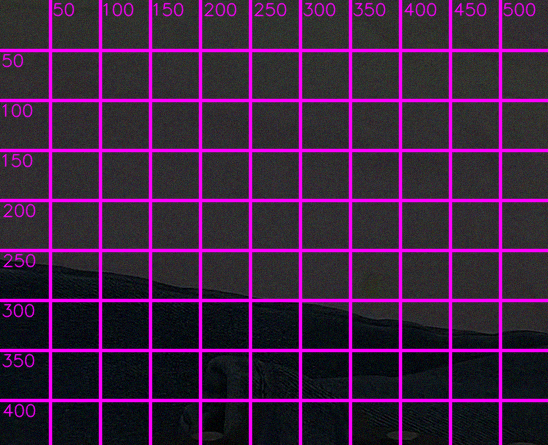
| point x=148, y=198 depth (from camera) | 32 centimetres |
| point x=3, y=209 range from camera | 29 centimetres |
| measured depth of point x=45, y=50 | 40 centimetres |
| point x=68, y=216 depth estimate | 30 centimetres |
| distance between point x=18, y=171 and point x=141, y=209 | 8 centimetres |
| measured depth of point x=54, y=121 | 35 centimetres |
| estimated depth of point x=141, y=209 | 32 centimetres |
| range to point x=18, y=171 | 31 centimetres |
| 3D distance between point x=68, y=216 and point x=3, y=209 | 4 centimetres |
